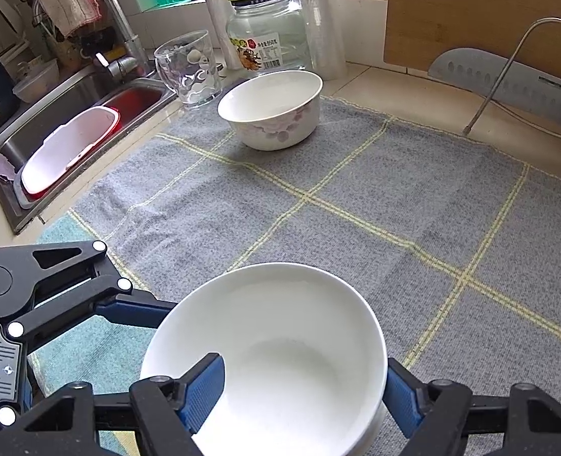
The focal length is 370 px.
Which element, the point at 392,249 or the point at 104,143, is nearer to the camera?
the point at 392,249

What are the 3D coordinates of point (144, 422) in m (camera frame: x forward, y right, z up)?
(0.067, -0.029, -0.039)

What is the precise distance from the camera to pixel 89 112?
647 millimetres

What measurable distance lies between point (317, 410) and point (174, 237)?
237 mm

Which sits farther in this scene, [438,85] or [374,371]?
[438,85]

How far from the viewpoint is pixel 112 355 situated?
10.41 inches

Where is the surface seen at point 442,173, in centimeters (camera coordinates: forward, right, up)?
(32.5, 14.8, 5.3)

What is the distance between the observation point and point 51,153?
0.630 metres

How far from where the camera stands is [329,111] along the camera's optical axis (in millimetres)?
421

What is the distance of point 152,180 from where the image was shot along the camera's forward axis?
0.417m

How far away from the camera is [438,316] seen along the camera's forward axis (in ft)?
0.768

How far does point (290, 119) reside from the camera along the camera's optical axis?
34.7 centimetres

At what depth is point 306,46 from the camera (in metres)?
0.487

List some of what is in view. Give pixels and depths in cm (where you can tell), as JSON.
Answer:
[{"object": "sink", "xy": [36, 126], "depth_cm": 87.9}, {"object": "flowered bowl", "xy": [271, 109]}, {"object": "glass cup", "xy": [187, 67]}, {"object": "top bowl", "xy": [284, 354], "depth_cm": 16.3}]

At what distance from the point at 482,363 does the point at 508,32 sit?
30.2cm

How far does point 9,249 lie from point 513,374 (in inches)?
11.66

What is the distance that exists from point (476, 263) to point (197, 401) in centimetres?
23.3

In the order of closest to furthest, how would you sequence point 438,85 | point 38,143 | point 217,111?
1. point 438,85
2. point 217,111
3. point 38,143
